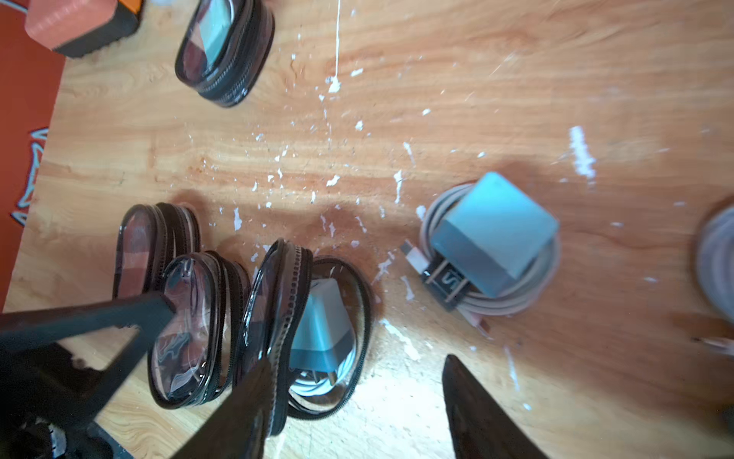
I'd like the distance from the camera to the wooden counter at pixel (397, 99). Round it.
0.19 m.
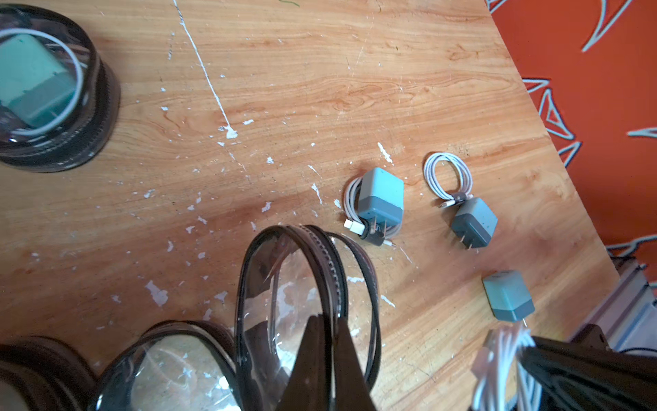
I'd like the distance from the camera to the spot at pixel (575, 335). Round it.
0.32 m.
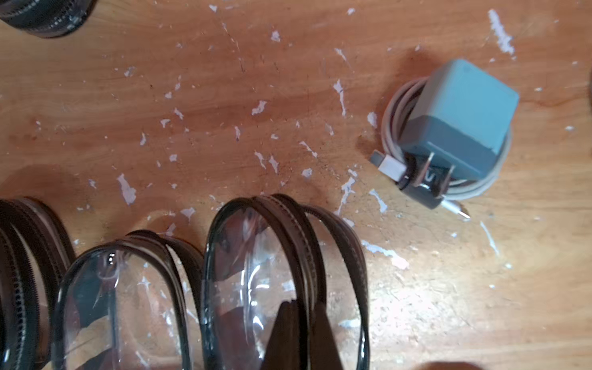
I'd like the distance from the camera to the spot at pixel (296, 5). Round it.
0.17 m.
